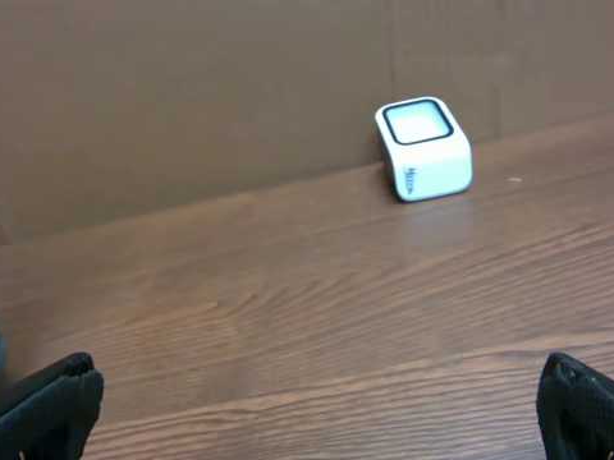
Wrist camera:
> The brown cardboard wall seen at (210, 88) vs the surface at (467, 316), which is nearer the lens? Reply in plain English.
In the comparison between the brown cardboard wall seen at (210, 88) and the surface at (467, 316), the closer to the camera is the surface at (467, 316).
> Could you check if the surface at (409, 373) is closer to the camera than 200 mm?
No
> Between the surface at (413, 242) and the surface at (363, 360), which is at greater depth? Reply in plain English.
Of the surface at (413, 242) and the surface at (363, 360), the one sitting further away is the surface at (413, 242).
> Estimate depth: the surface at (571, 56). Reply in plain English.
From where the picture was taken, the surface at (571, 56) is about 568 mm away.
